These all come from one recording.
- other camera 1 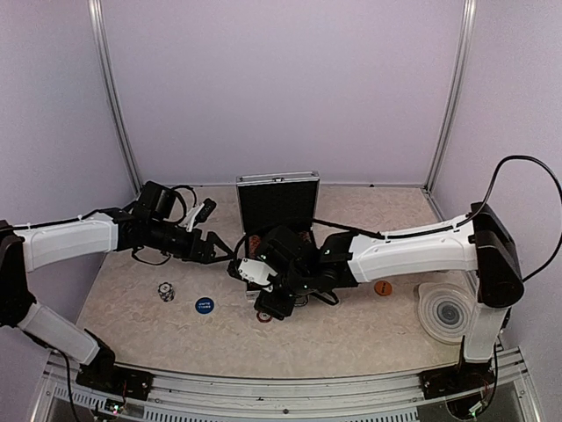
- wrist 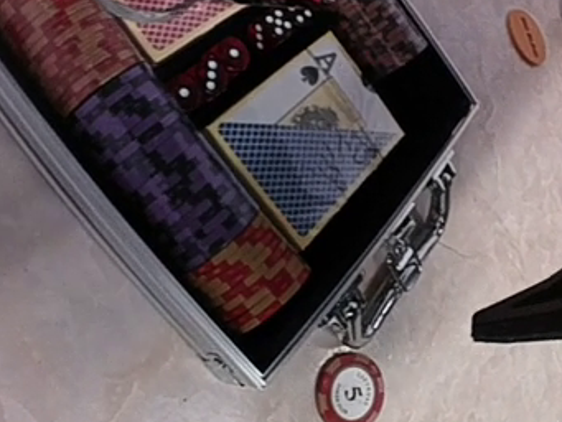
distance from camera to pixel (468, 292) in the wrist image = 33 cm
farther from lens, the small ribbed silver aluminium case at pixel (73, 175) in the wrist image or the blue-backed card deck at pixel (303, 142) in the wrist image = The blue-backed card deck
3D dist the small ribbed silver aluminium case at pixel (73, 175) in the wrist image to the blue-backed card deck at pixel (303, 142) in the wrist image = 10 cm
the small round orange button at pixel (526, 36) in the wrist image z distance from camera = 42 cm
